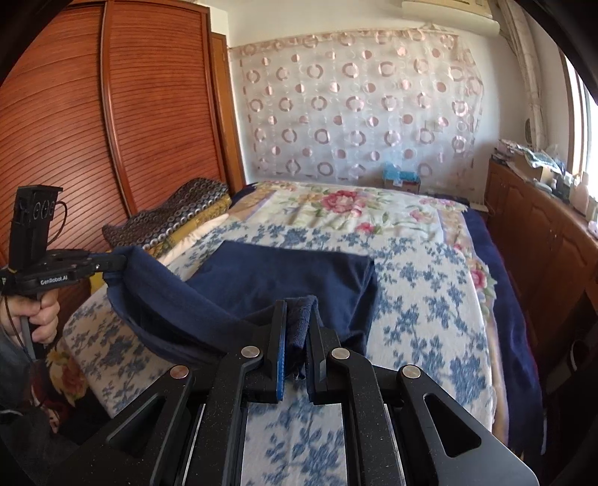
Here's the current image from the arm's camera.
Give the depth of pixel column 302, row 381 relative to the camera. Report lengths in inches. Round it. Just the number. 8
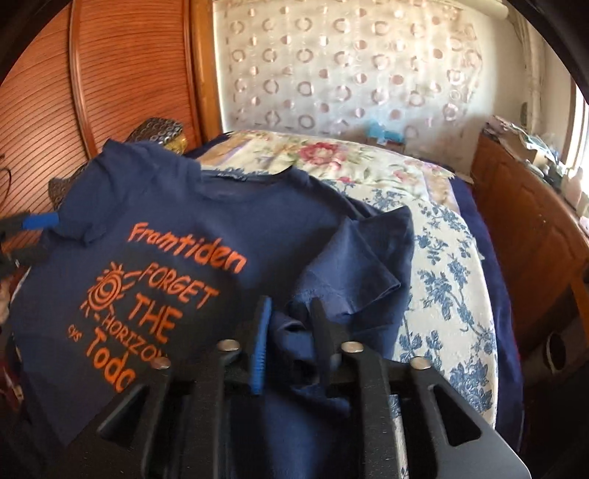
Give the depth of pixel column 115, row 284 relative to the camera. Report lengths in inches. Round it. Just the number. 8
